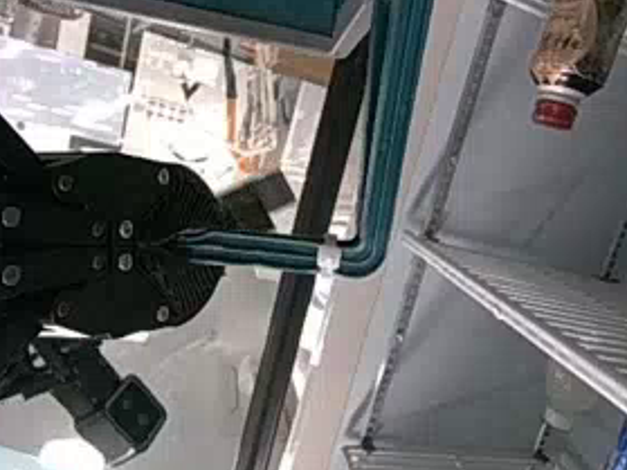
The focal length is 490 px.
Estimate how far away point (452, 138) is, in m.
0.580
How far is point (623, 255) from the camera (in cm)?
67.0
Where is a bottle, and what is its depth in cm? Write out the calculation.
Position in the image: (585, 25)
Endpoints: (542, 36), (612, 60)
Span in pixels = √((612 − 542)² + (60 − 36)²) = 74 px
True span ≈ 6.2 cm
Depth = focal length × true span ÷ span in pixels = 490 × 6.2 ÷ 74 = 41.1 cm
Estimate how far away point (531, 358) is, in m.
0.676
